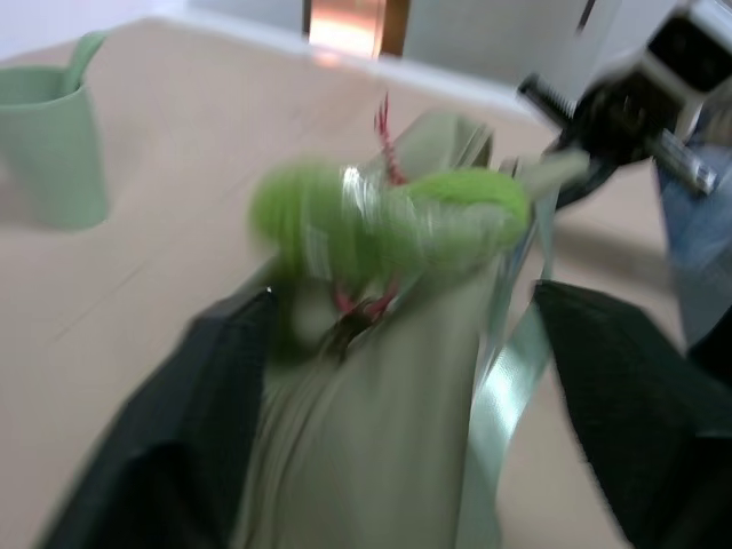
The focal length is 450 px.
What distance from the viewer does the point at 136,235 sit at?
34.9cm

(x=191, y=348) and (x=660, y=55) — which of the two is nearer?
(x=191, y=348)

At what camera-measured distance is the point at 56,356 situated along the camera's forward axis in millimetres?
265

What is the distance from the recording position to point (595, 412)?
7.6 cm

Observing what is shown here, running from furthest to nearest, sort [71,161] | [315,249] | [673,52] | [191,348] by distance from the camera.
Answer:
[71,161]
[673,52]
[315,249]
[191,348]

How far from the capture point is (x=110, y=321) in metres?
0.29

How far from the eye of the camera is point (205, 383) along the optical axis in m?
0.07

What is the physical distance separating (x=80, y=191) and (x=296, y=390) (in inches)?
11.89

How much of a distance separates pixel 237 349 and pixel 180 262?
28.3 centimetres

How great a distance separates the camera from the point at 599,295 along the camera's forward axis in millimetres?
90

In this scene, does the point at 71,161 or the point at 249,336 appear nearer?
the point at 249,336

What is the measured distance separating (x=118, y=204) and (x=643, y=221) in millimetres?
488

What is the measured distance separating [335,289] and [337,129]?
0.43 metres

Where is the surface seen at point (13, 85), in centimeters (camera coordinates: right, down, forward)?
(-24.3, -13.1, 30.5)

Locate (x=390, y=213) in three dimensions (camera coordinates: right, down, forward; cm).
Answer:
(0.5, -1.4, 10.1)

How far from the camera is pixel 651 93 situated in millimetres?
255

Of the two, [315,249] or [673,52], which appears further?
[673,52]

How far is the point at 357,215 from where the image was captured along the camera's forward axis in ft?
0.33

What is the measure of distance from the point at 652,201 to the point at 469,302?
1.499 feet

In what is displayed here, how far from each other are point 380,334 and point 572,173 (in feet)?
0.44

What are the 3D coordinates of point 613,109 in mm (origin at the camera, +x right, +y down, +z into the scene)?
(143, -96, 257)

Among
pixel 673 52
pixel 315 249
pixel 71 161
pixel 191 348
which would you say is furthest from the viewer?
pixel 71 161

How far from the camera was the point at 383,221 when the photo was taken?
0.331 ft
